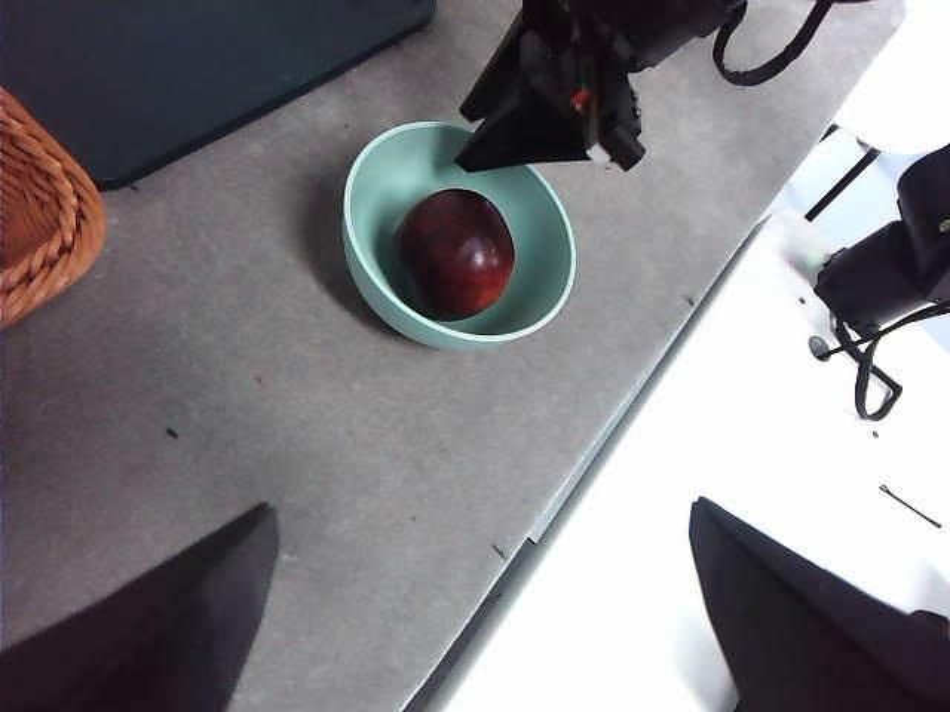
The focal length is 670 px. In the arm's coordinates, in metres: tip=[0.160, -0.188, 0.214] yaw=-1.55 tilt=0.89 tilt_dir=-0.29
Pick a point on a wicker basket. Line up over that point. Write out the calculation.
Wicker basket: pixel (37, 208)
Where the gripper would land: (327, 627)
Offset right in the image: about -0.130 m
Offset up in the image: about 0.137 m
Image right, in the arm's axes = (cos(yaw), sin(yaw)) = (cos(-1.55), sin(-1.55)) = (0.021, -1.000)
Image up, in the arm's axes = (-sin(yaw), cos(yaw)) = (1.000, 0.021)
Move = offset right * image right + offset up * image up = -0.130 * (0.021, -1.000) + 0.137 * (1.000, 0.021) = (0.134, 0.133) m
New position = tip + move = (0.160, -0.188) + (0.134, 0.133) = (0.294, -0.055) m
Distance to move = sqrt(0.134^2 + 0.133^2) = 0.189 m
Already lined up (within 0.02 m)? 0.189 >= 0.02, so no
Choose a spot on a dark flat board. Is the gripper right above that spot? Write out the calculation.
Dark flat board: pixel (195, 61)
Where the gripper would land: (327, 627)
Offset right in the image: about -0.099 m
Offset up in the image: about 0.274 m
Image right, in the arm's axes = (cos(yaw), sin(yaw)) = (cos(-1.55), sin(-1.55)) = (0.021, -1.000)
Image up, in the arm's axes = (-sin(yaw), cos(yaw)) = (1.000, 0.021)
Move = offset right * image right + offset up * image up = -0.099 * (0.021, -1.000) + 0.274 * (1.000, 0.021) = (0.272, 0.105) m
New position = tip + move = (0.160, -0.188) + (0.272, 0.105) = (0.432, -0.083) m
Distance to move = sqrt(0.272^2 + 0.105^2) = 0.292 m
Lined up (within 0.02 m)? 0.292 >= 0.02, so no
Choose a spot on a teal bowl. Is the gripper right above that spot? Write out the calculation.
Teal bowl: pixel (404, 156)
Where the gripper would land: (327, 627)
Offset right in the image: about 0.010 m
Offset up in the image: about 0.221 m
Image right, in the arm's axes = (cos(yaw), sin(yaw)) = (cos(-1.55), sin(-1.55)) = (0.021, -1.000)
Image up, in the arm's axes = (-sin(yaw), cos(yaw)) = (1.000, 0.021)
Move = offset right * image right + offset up * image up = 0.010 * (0.021, -1.000) + 0.221 * (1.000, 0.021) = (0.221, -0.005) m
New position = tip + move = (0.160, -0.188) + (0.221, -0.005) = (0.381, -0.193) m
Distance to move = sqrt(0.221^2 + (-0.005)^2) = 0.221 m
Lined up (within 0.02 m)? 0.221 >= 0.02, so no
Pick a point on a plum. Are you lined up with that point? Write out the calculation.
Plum: pixel (456, 252)
Where the gripper would land: (327, 627)
Offset right in the image: about 0.034 m
Offset up in the image: about 0.158 m
Image right, in the arm's axes = (cos(yaw), sin(yaw)) = (cos(-1.55), sin(-1.55)) = (0.021, -1.000)
Image up, in the arm's axes = (-sin(yaw), cos(yaw)) = (1.000, 0.021)
Move = offset right * image right + offset up * image up = 0.034 * (0.021, -1.000) + 0.158 * (1.000, 0.021) = (0.159, -0.031) m
New position = tip + move = (0.160, -0.188) + (0.159, -0.031) = (0.319, -0.219) m
Distance to move = sqrt(0.159^2 + (-0.031)^2) = 0.162 m
Lined up (within 0.02 m)? 0.162 >= 0.02, so no
